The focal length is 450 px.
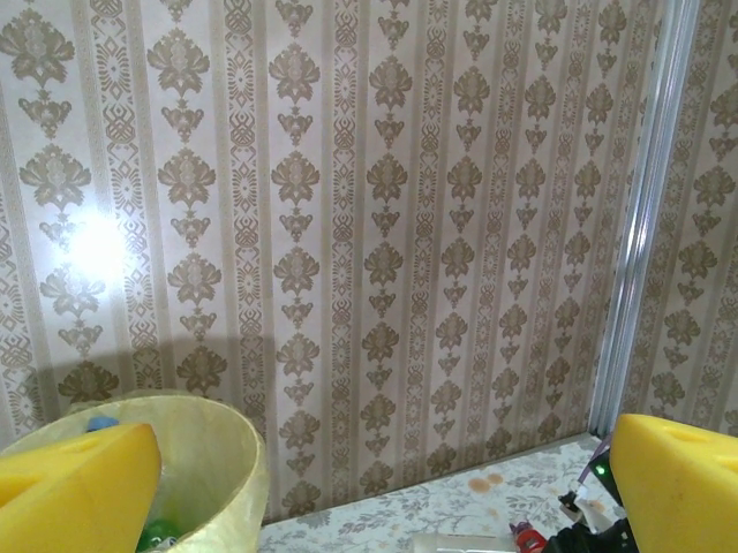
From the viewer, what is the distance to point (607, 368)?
3.292ft

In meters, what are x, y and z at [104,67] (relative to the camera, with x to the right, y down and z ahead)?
(-0.305, -0.239, 0.505)

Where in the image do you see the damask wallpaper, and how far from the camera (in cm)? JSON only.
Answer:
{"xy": [381, 232], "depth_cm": 70.2}

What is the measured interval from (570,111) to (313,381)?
64.5 centimetres

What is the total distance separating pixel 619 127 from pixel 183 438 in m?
0.906

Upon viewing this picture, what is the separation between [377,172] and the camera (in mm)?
673

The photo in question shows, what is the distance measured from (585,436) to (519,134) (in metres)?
0.693

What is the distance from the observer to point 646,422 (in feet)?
0.273

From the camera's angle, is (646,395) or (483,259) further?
(646,395)

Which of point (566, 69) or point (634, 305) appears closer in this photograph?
point (566, 69)

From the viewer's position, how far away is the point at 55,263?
53.6cm

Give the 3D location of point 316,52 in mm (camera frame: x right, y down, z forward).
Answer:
(-75, -298, 592)

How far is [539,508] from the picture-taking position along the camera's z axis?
0.792 m

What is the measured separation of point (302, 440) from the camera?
742 millimetres

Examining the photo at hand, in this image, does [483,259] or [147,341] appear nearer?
[147,341]

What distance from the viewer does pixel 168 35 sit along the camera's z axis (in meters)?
0.521

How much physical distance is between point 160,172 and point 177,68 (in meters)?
0.125

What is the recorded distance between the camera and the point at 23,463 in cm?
7.4
